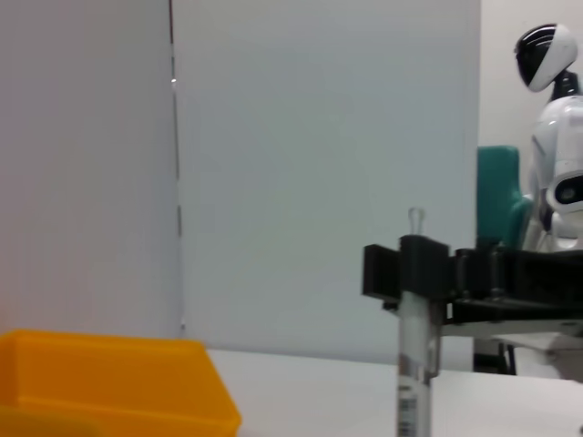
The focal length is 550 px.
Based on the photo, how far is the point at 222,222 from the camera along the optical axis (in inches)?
30.78

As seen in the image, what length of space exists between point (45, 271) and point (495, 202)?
4.608 ft

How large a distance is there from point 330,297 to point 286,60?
0.320m

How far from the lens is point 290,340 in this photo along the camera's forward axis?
777mm

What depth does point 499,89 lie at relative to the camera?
224.9 centimetres

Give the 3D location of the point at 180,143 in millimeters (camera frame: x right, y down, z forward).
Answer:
(-144, -107, 764)

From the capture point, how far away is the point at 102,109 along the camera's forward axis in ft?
1.950

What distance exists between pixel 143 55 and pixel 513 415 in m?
0.564

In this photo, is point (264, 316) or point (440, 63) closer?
point (440, 63)

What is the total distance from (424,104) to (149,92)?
0.337 metres

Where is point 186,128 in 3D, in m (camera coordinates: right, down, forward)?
(-0.137, -0.128, 0.771)

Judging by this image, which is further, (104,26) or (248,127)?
(248,127)

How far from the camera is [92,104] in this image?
57.8 centimetres

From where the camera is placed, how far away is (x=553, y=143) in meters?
1.849

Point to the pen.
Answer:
(414,364)

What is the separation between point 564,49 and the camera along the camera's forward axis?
1.811m

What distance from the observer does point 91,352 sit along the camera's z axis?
1.574 ft

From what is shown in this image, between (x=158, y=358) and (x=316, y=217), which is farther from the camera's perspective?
(x=316, y=217)
